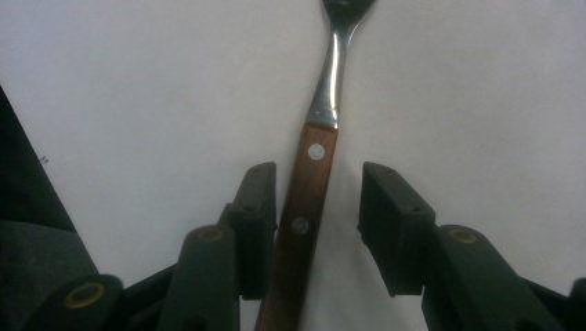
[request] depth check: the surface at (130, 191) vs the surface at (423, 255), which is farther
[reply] The surface at (130, 191) is more distant.
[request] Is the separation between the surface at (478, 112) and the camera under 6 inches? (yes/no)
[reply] Yes.
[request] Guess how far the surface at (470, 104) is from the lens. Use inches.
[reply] About 4.7 inches from the camera.
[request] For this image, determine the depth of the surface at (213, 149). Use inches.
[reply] Somewhere near 4.7 inches.
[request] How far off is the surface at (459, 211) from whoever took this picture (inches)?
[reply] About 4.6 inches.
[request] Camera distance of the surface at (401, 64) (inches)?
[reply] I'd say 4.7 inches.
